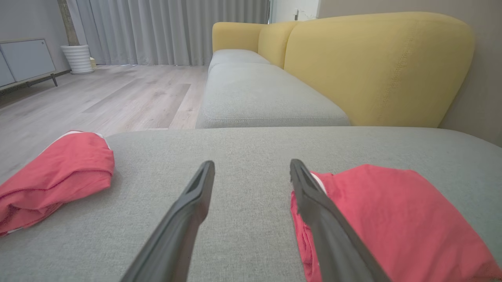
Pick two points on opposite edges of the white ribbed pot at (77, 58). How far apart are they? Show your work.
True span ≈ 28.1 cm
Endpoints: (68, 61), (89, 56)
Span in the image = √((89 − 68)² + (61 − 56)²) = 22 px
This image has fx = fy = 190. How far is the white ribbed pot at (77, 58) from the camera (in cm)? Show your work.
Distance from the camera = focal length × true span ÷ span in the image = 190 × 28.1 ÷ 22 = 242.7 cm
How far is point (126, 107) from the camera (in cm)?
159.0
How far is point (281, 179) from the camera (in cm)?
30.5
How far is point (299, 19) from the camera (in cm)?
200.4
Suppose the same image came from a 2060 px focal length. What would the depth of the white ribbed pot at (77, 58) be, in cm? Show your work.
Distance from the camera = focal length × true span ÷ span in the image = 2060 × 28.1 ÷ 22 = 2631.2 cm
